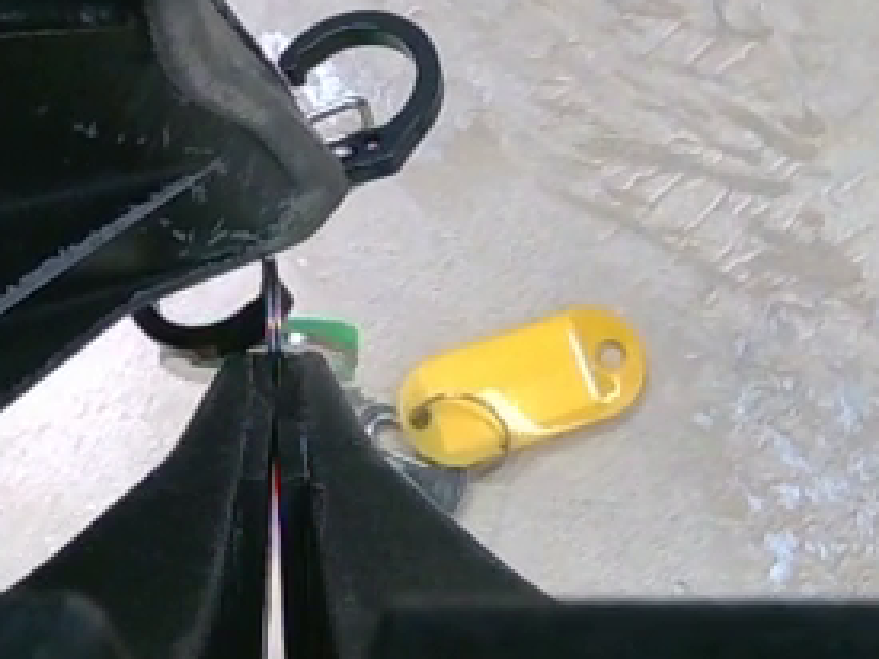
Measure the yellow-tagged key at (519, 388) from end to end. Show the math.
True span: about 4.9 cm
Endpoints: (406, 430), (640, 344)
Span in the image = sqrt((640 - 406)^2 + (430 - 344)^2) = 249 px
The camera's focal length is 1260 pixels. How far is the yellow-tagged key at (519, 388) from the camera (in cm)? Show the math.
Distance from the camera = focal length * true span / span in the image = 1260 * 4.9 / 249 = 24.8 cm
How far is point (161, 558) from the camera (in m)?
0.085
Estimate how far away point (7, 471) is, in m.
0.251
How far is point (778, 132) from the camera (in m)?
0.252
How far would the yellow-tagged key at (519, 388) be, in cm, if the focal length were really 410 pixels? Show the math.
Distance from the camera = focal length * true span / span in the image = 410 * 4.9 / 249 = 8.1 cm
